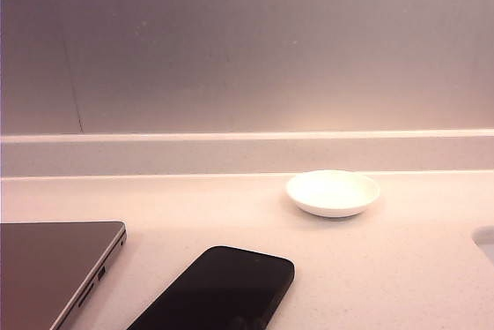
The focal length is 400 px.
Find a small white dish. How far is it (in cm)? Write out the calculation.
Location: (323, 192)
Edges: (286, 191), (378, 196)
Size in the image = √((378 − 286)² + (196 − 191)²) = 92 px
Physical size ≈ 10.0 cm
Depth = focal length × physical size ÷ size in the image = 400 × 10.0 ÷ 92 = 43.5 cm
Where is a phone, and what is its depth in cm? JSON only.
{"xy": [230, 283], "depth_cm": 30.0}
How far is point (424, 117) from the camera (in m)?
0.53
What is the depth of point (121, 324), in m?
0.28
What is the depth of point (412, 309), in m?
0.29
